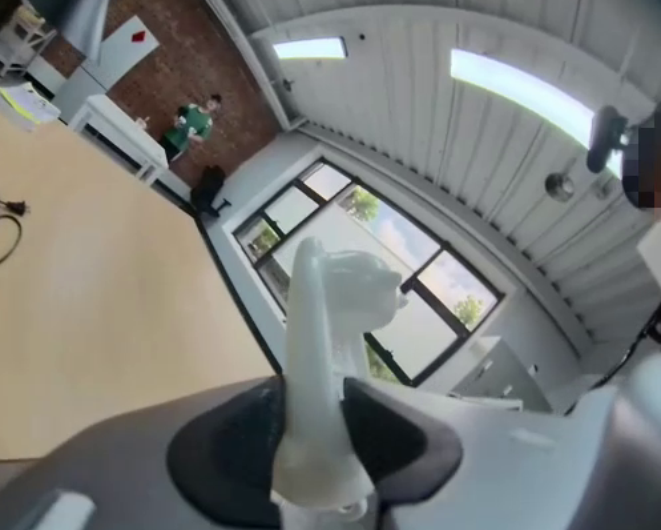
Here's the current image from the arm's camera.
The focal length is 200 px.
Question: Say which is more distant from the camera: the spot at pixel (456, 209) or the spot at pixel (452, 149). Answer in a sentence.
Answer: In terms of distance to the camera, between the spot at pixel (456, 209) and the spot at pixel (452, 149) the larger belongs to the spot at pixel (456, 209).

Question: Compare the depth of the spot at pixel (252, 103) and the spot at pixel (495, 332); which is closer to the camera? Answer in a sentence.
Answer: Comparing how far the spot at pixel (252, 103) and the spot at pixel (495, 332) are from the camera, the nearer is the spot at pixel (495, 332).

Question: Give me the range from the camera to the spot at pixel (252, 115). Measure in m. Answer in a sentence.
Answer: The spot at pixel (252, 115) lies at roughly 2.84 metres from the camera.

